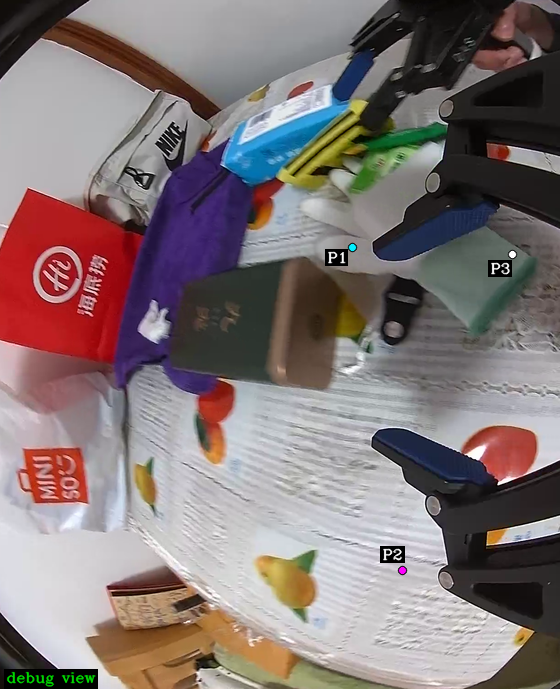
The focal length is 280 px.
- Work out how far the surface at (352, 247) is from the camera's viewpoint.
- About 0.185m.
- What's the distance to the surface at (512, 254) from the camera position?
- About 0.126m.
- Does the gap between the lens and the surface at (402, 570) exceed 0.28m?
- No.
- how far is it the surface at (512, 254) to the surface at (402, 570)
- About 0.226m.
